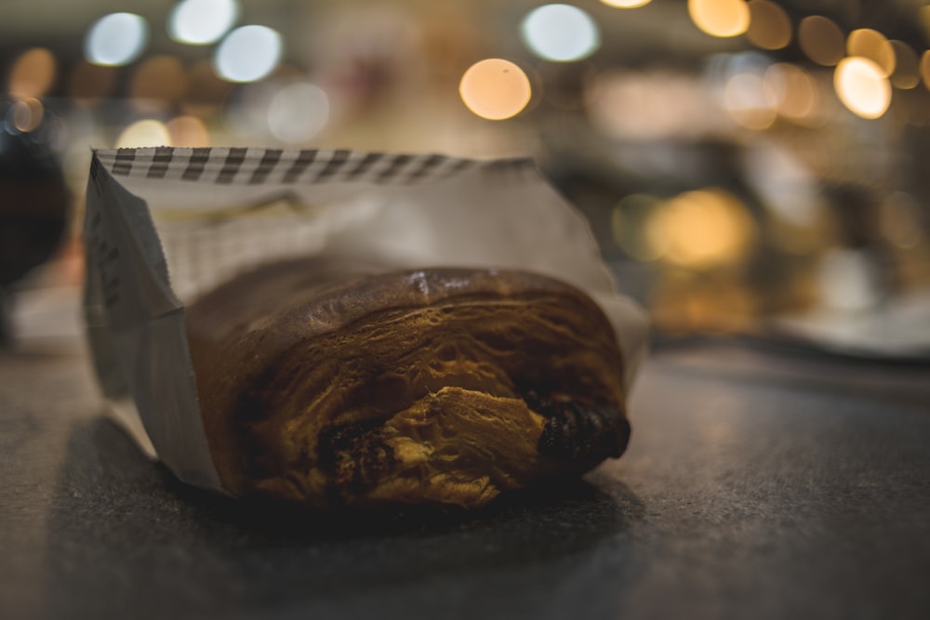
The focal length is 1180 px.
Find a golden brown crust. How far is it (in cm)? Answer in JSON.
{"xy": [404, 384], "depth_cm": 24.1}
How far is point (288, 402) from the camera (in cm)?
23.3
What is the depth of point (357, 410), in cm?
23.8
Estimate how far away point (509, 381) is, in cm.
25.0
